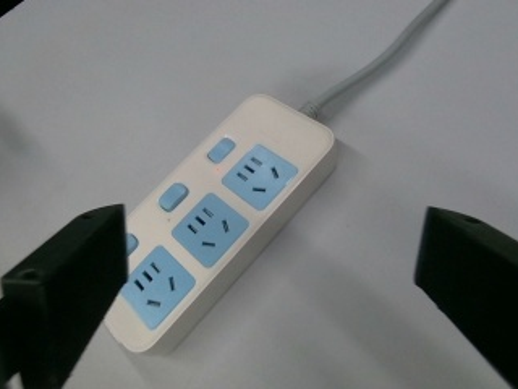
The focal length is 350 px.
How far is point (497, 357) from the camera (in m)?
0.07
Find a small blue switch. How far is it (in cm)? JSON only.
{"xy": [175, 193], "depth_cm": 21.3}
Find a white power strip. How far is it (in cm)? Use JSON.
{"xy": [209, 219], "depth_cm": 20.2}
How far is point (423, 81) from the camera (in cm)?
24.2
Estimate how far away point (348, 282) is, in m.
0.20
